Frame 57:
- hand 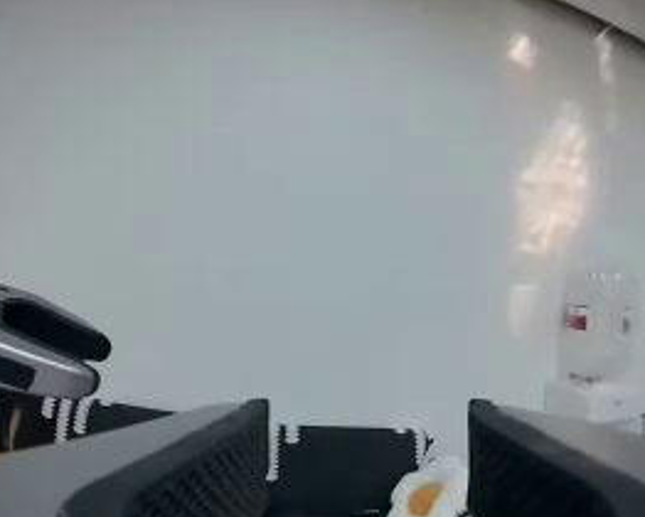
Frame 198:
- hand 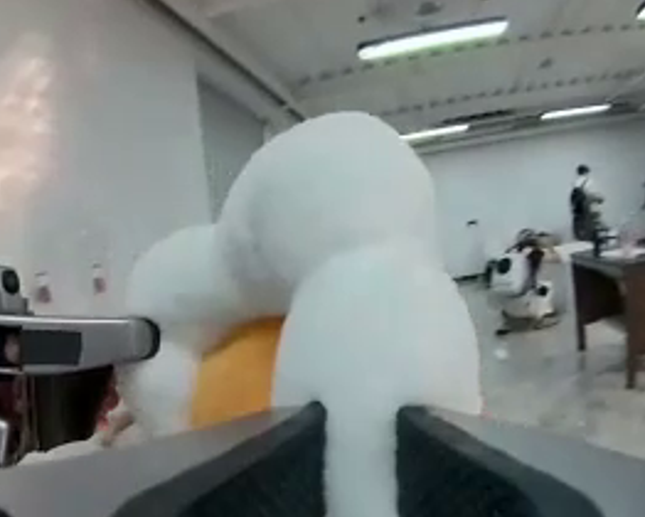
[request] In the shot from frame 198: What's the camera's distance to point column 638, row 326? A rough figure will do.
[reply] 1.6 m
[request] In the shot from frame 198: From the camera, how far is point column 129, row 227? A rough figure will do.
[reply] 1.7 m
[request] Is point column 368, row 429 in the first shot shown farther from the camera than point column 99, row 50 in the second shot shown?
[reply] no
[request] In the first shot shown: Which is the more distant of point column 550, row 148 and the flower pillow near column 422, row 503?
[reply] point column 550, row 148
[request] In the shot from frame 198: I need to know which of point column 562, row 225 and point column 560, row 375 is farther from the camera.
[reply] point column 562, row 225
